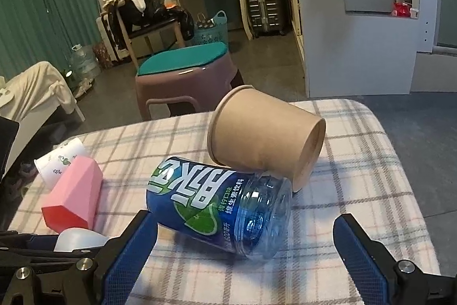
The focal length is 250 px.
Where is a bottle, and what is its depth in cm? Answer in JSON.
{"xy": [238, 212], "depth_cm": 15.7}
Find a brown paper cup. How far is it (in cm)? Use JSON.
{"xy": [256, 132], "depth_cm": 20.7}
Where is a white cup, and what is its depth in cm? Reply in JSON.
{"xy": [53, 164], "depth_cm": 26.1}
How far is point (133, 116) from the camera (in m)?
1.492
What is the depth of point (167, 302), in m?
0.171
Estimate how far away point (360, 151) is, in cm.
25.7
